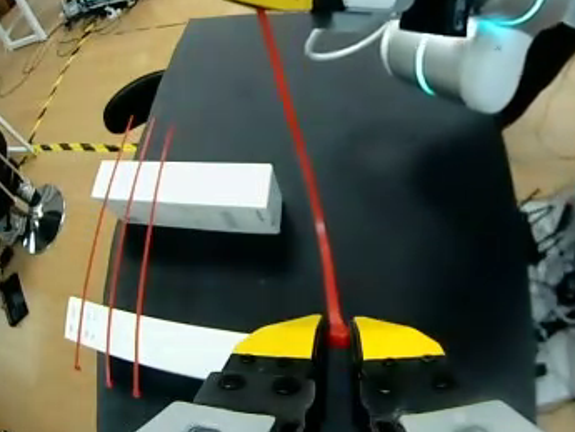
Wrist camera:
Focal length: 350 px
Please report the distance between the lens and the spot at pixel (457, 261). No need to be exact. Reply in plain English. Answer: The estimated depth of the spot at pixel (457, 261) from the camera is 0.49 meters.
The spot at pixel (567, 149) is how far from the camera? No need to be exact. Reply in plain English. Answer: Looking through the camera, the spot at pixel (567, 149) is about 1.29 meters away.
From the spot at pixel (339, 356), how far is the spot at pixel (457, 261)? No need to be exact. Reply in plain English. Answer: The straight-line distance between the spot at pixel (339, 356) and the spot at pixel (457, 261) is 0.23 meters.
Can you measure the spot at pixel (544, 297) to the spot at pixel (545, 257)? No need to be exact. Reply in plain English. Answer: A string stretched from the spot at pixel (544, 297) to the spot at pixel (545, 257) would measure 0.15 meters.
